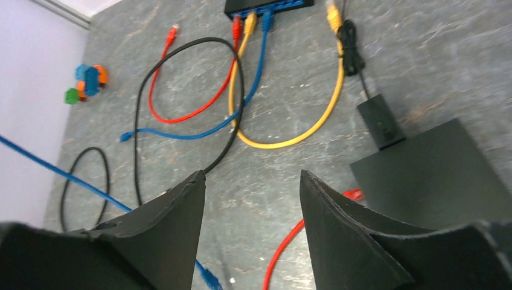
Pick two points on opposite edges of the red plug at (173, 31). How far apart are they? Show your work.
True size ≈ 4.3 cm
Opposite edges: (167, 44), (177, 24)
Size in pixels = √((177 − 167)² + (44 − 24)²) = 22 px
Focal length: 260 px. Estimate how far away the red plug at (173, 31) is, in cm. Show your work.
Depth = focal length × true size ÷ size in pixels = 260 × 4.3 ÷ 22 = 50.8 cm
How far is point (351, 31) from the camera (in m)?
0.293
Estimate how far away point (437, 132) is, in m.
0.224
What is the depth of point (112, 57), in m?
0.647
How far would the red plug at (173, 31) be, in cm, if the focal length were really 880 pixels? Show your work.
Depth = focal length × true size ÷ size in pixels = 880 × 4.3 ÷ 22 = 172.0 cm
